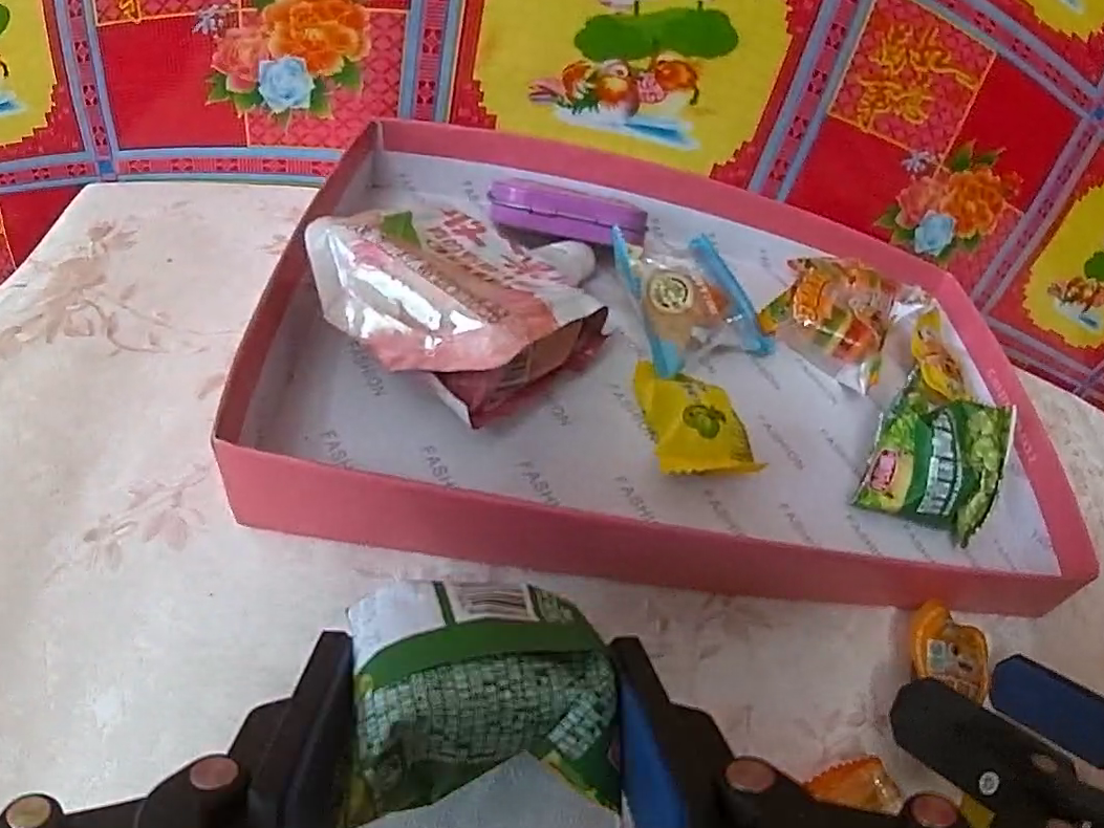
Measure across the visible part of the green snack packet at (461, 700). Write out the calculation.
Real size ≈ 4.2 cm
Edges: (354, 705), (616, 693)
Apparent size = sqrt((616 - 354)^2 + (705 - 693)^2) = 262 px
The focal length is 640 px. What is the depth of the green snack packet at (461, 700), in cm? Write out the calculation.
Distance from the camera = focal length * real size / apparent size = 640 * 4.2 / 262 = 10.3 cm
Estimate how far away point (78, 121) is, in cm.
21.2
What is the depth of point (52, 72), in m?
0.189
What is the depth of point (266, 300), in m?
0.152
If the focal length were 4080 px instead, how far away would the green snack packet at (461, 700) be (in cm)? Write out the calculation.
Distance from the camera = focal length * real size / apparent size = 4080 * 4.2 / 262 = 65.4 cm
